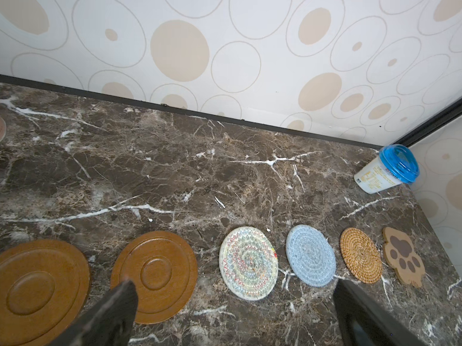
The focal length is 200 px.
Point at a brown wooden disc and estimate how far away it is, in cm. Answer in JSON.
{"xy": [156, 261], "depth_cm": 28.0}
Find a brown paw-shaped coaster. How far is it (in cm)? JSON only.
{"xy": [402, 258], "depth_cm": 45.9}
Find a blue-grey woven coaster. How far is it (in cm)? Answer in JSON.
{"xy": [311, 256], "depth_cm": 37.6}
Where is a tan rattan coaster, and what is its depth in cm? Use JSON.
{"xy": [361, 255], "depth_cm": 42.2}
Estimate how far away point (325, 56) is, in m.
0.419
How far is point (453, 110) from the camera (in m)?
0.583
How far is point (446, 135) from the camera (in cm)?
61.3
